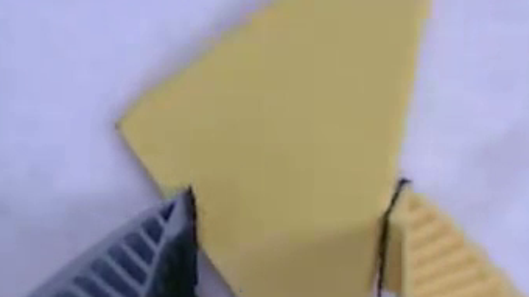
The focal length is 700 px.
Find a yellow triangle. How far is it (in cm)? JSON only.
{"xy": [282, 125], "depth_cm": 12.3}
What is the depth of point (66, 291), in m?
0.099
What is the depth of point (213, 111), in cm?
12.8
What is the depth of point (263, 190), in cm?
12.5
